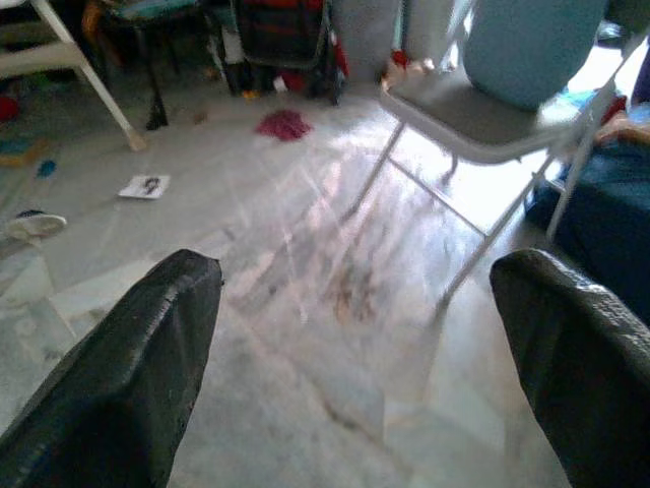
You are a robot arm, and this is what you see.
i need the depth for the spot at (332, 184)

Estimated at 1357 mm.

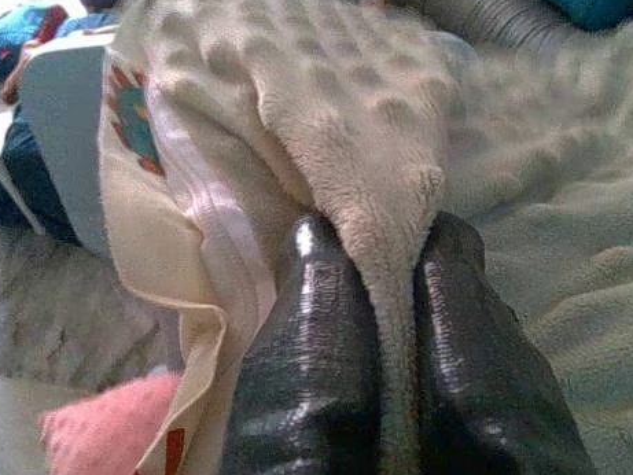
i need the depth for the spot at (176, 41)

Estimated at 141 mm.

